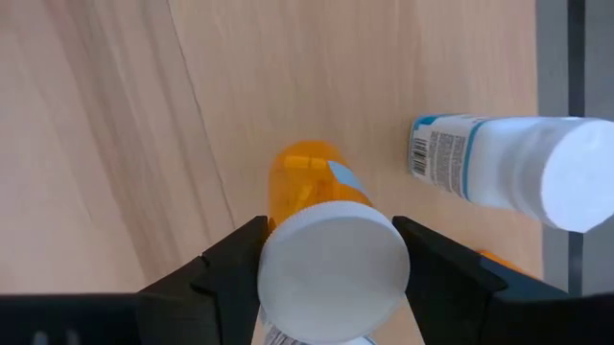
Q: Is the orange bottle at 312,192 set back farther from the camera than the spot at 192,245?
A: no
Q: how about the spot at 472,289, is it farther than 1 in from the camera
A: yes
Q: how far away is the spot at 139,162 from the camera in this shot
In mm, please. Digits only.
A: 200
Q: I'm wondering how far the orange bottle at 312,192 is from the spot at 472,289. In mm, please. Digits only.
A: 56
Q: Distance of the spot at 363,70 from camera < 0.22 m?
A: yes
